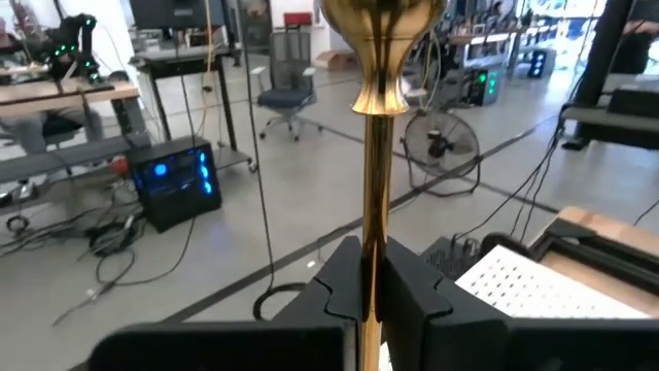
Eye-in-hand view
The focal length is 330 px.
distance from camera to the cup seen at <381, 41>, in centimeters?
7.5
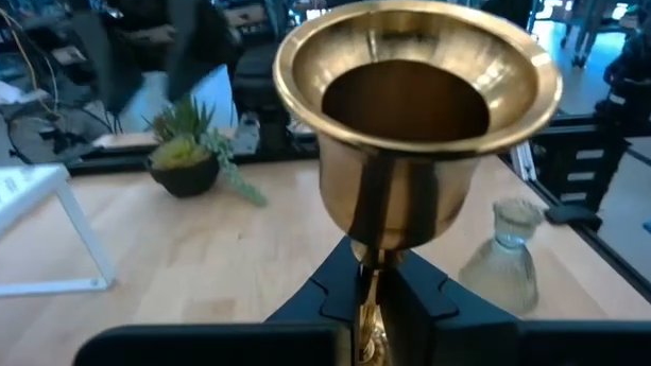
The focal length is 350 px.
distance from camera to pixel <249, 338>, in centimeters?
3.5
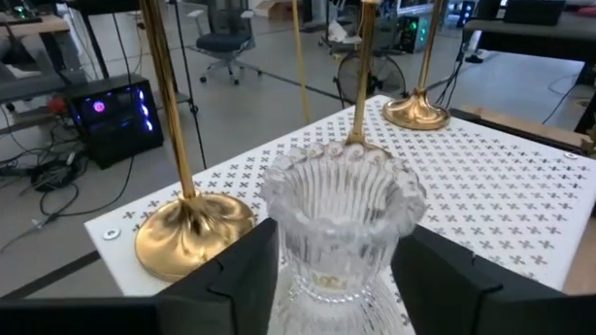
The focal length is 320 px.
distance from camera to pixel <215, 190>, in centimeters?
21.6
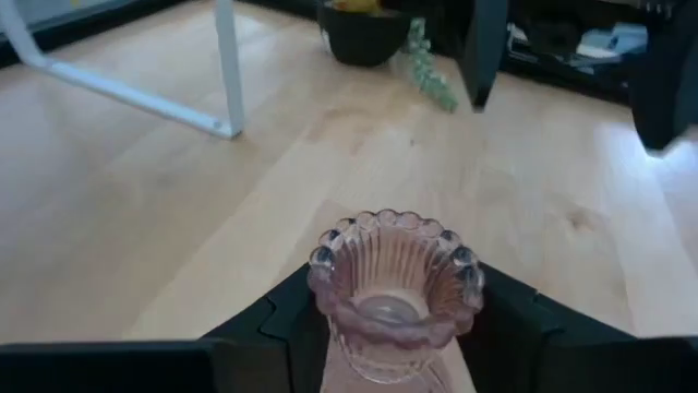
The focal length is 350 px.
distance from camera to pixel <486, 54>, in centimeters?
11.1
